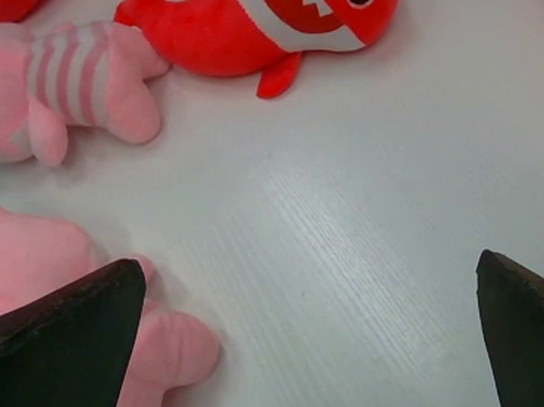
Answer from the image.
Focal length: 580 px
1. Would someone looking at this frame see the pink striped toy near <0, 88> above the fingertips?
yes
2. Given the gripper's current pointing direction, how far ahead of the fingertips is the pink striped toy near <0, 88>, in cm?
24.3
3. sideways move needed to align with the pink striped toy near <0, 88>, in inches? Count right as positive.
-9.0
